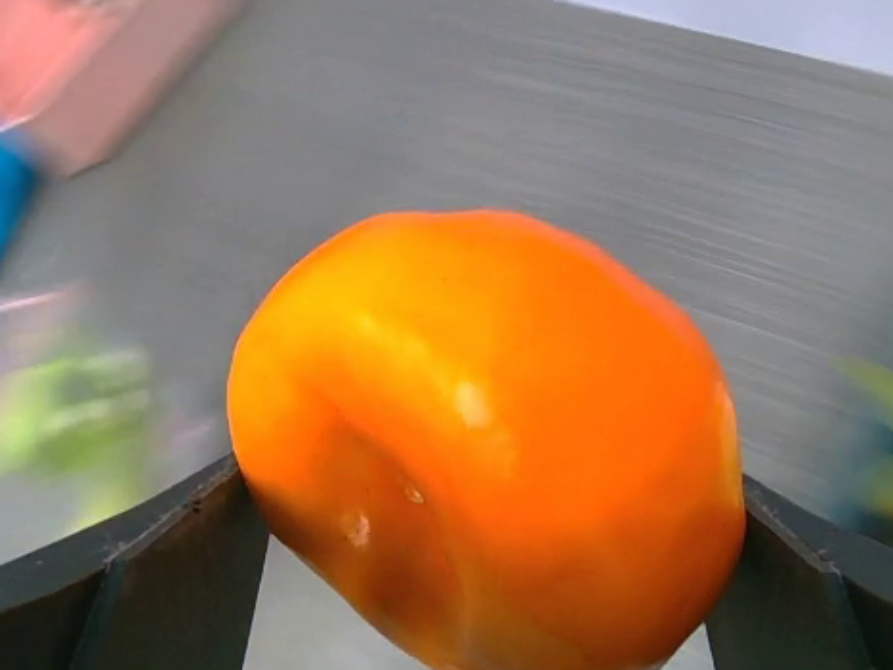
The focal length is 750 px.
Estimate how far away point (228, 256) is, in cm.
59.8
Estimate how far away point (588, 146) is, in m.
0.542
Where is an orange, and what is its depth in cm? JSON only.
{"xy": [493, 449], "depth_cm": 8.9}
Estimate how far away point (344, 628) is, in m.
0.492
